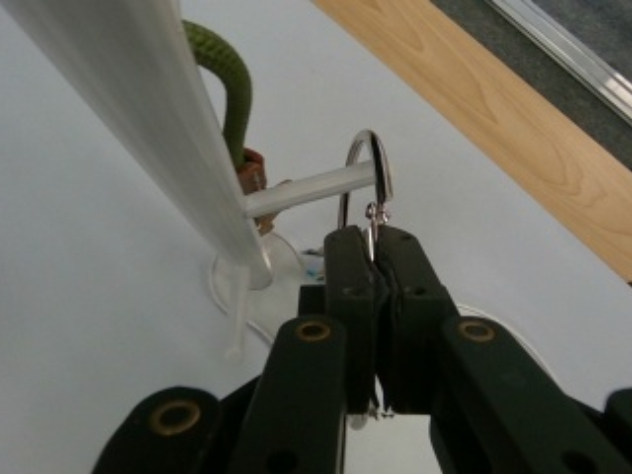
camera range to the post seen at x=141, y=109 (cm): 7.3
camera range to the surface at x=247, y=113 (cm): 11.6
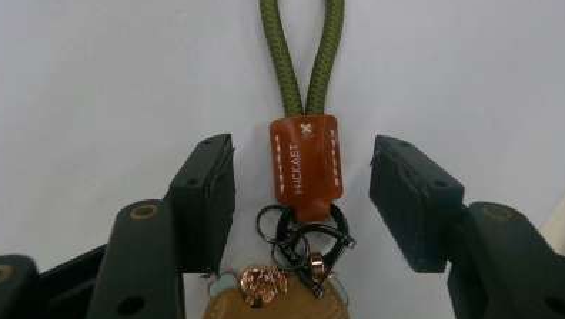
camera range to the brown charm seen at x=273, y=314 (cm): 11.9
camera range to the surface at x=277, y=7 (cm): 11.9
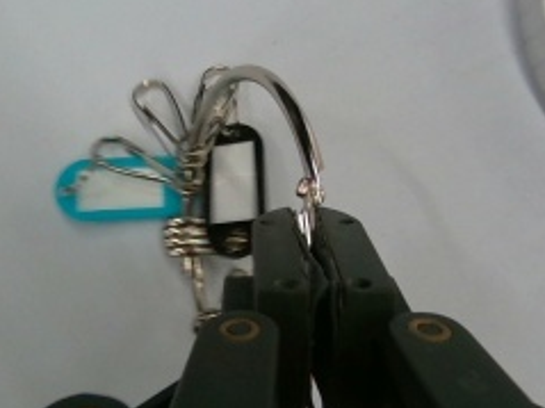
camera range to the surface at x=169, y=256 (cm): 17.1
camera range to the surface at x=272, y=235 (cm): 10.7
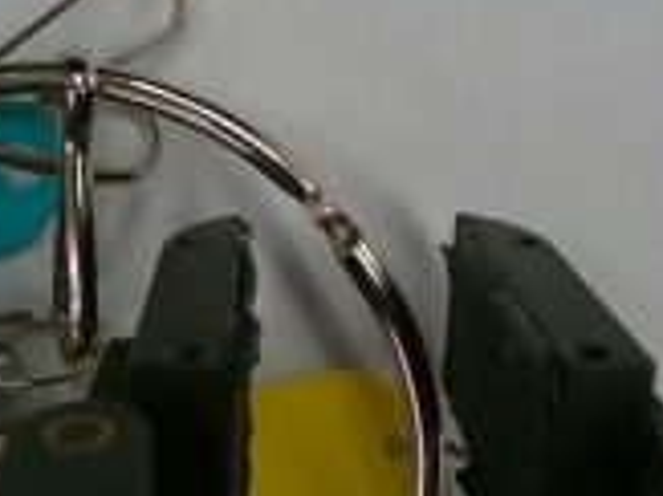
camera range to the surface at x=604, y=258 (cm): 12.1
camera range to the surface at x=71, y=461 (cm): 6.3
